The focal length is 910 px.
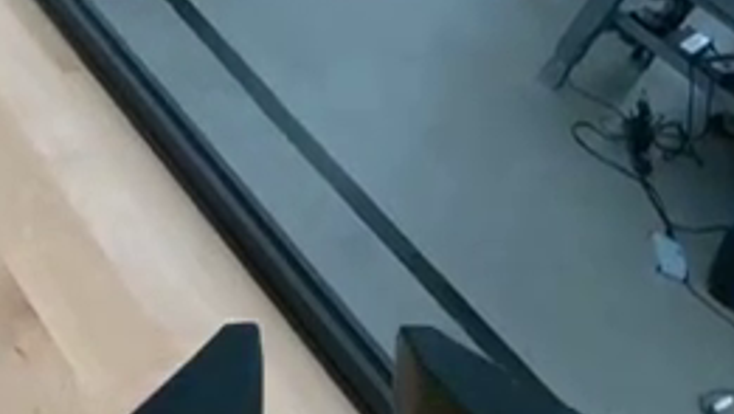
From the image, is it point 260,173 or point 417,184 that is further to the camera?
point 417,184

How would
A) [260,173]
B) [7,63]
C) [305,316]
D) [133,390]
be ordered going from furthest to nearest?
[260,173]
[7,63]
[305,316]
[133,390]

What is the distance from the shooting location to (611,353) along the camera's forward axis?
201.3 centimetres

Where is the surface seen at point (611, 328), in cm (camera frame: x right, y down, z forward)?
(52.6, 26.6, 208.2)

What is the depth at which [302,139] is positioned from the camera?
2090 millimetres

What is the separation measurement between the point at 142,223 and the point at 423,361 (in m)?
0.37

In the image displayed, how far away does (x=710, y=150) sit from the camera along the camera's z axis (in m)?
3.00

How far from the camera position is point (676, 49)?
9.540 feet

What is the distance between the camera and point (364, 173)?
2.10 meters

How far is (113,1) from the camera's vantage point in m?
2.18

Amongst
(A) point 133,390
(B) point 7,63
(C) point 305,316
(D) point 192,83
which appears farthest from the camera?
(D) point 192,83

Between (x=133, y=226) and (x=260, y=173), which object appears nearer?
(x=133, y=226)

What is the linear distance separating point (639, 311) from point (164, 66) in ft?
4.04

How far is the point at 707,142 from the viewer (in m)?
3.05

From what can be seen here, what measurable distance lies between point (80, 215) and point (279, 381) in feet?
0.41

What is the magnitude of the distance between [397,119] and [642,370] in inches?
32.43

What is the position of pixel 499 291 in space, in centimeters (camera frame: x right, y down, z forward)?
(27.2, 18.0, 199.5)

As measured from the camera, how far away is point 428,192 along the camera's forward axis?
2.16m

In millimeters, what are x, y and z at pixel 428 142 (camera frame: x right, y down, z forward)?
(145, -163, 2328)

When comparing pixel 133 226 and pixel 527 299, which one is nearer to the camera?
pixel 133 226

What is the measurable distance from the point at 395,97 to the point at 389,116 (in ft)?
0.35

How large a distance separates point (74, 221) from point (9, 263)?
44 mm

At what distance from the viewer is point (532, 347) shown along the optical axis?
191.3cm
